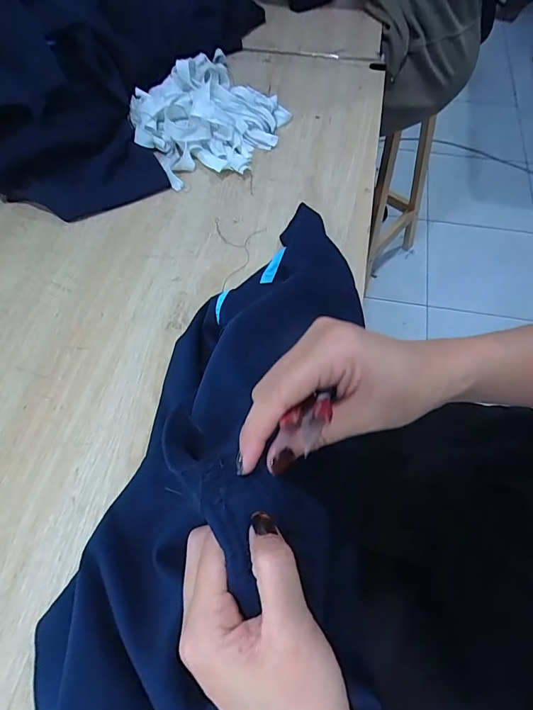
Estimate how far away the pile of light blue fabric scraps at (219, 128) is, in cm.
57.6
